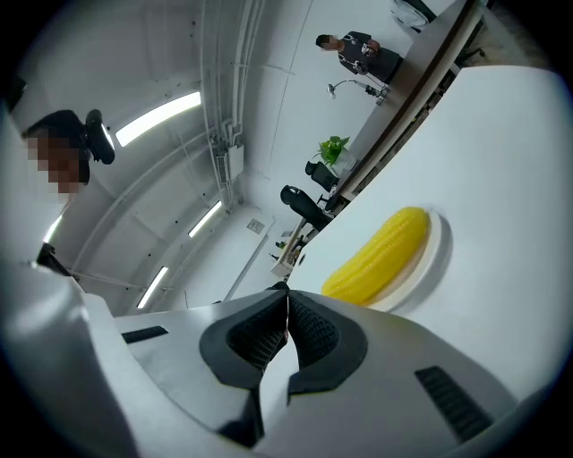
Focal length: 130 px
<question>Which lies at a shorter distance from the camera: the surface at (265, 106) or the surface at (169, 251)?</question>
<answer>The surface at (265, 106).</answer>
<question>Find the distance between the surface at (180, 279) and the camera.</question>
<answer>Roughly 3.59 m.</answer>
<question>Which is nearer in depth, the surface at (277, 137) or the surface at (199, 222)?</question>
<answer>The surface at (277, 137).</answer>
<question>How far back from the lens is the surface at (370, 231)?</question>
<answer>Roughly 0.24 m.</answer>
